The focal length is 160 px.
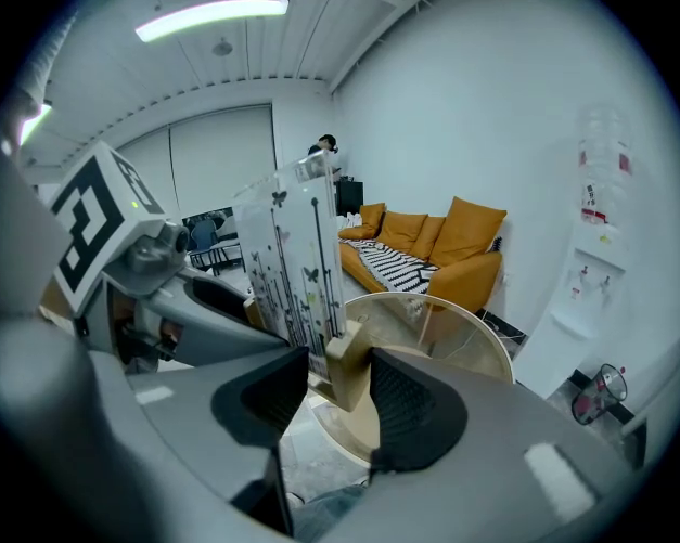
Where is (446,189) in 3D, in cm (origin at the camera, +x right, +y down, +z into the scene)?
(78.2, -60.2, 99.9)

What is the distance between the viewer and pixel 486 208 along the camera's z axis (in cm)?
72.9

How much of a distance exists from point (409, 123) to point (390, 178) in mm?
566

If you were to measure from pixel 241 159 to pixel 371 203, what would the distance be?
218.2cm

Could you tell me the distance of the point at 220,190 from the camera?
6.922 feet

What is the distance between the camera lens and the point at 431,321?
0.640 metres

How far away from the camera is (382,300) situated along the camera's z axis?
0.672m

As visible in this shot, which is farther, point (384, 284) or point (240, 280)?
point (240, 280)

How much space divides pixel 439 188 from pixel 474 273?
77.8cm

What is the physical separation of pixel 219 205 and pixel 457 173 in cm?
308.0

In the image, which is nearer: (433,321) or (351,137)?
(433,321)

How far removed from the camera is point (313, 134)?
6.994 feet

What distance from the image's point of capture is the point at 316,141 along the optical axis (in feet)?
7.173

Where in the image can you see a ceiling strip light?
(213, 17)

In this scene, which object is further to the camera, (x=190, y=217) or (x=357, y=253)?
(x=190, y=217)

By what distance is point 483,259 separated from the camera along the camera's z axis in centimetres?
69.0

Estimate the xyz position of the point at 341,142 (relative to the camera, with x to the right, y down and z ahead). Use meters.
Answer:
(0.021, -2.094, 2.232)

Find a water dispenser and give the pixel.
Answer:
(594,281)

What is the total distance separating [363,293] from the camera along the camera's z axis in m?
1.448
